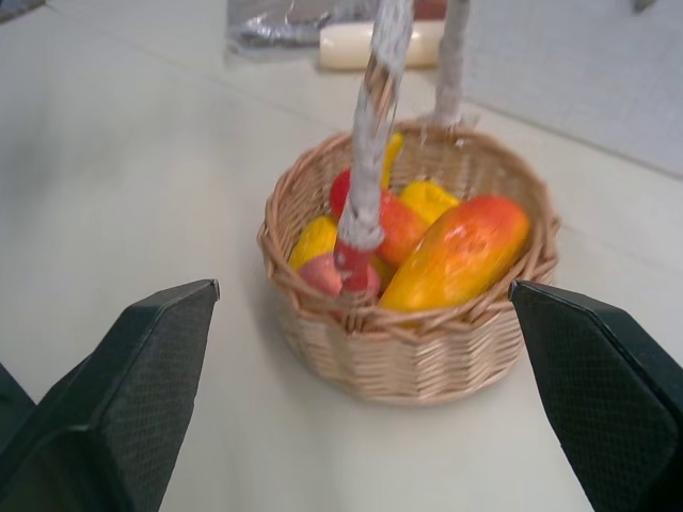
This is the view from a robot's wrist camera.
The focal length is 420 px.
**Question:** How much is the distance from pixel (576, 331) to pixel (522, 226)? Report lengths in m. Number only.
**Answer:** 0.200

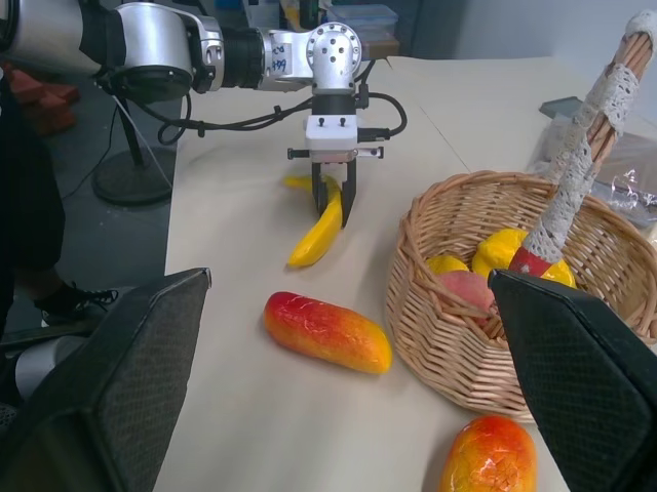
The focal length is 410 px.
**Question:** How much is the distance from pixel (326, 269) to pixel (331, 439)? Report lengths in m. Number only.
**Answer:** 0.165

